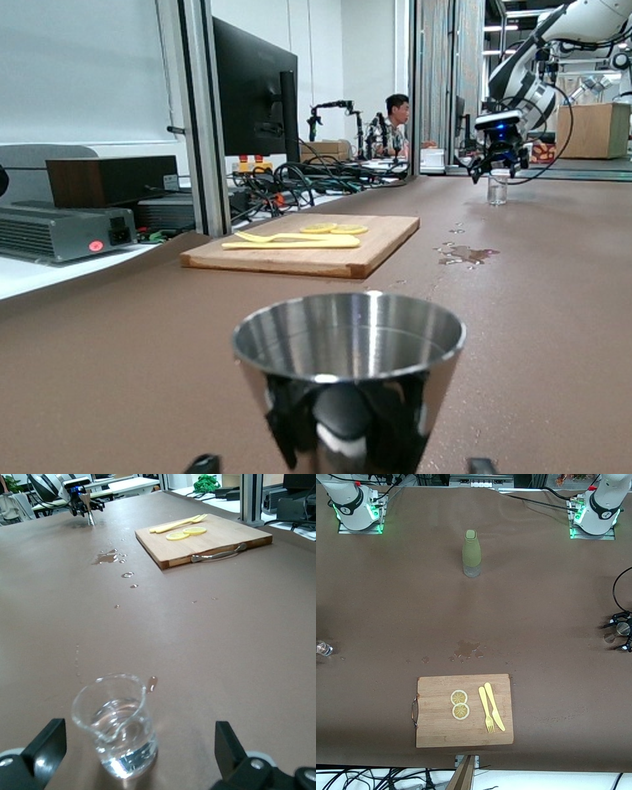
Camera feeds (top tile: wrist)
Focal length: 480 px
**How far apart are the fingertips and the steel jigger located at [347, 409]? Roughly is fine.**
Distance from the claw tips to the steel jigger located at [347, 409] is estimated at 3 inches.

